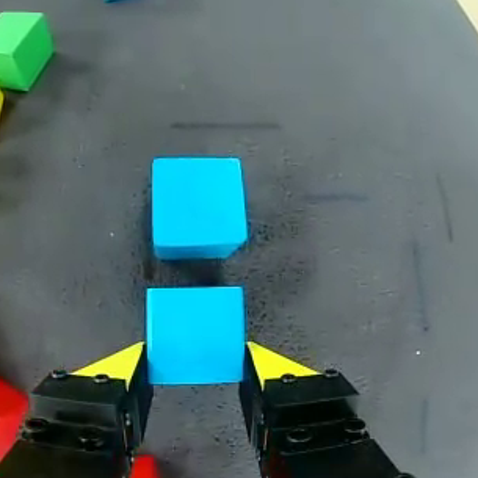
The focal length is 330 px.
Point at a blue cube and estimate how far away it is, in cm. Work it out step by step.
Pixel: (195, 328)
Endpoints: (146, 337), (244, 334)
Apparent size = √((244 - 146)² + (337 - 334)²) = 98 px
Real size ≈ 3.0 cm
Depth = focal length · real size / apparent size = 330 · 3.0 / 98 = 10.1 cm
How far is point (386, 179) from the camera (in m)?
0.151
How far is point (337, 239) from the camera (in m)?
0.140
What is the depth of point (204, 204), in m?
0.106
